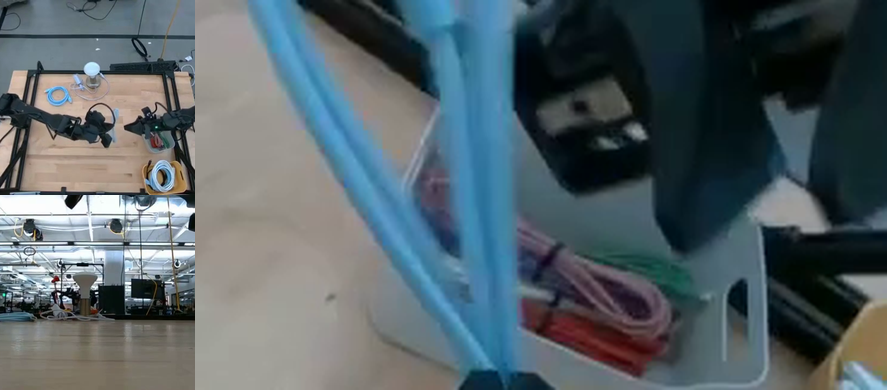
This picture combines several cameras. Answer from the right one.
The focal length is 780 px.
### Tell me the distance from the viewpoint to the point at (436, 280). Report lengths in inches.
Somewhere near 4 in.

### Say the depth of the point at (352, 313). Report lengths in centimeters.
It's 40 cm away.

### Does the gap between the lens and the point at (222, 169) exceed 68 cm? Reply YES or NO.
NO

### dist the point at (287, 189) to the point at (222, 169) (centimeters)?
Close to 4 cm.

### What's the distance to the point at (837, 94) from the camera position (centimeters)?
The depth is 14 cm.

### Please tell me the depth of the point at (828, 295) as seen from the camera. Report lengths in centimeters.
Estimated at 55 cm.

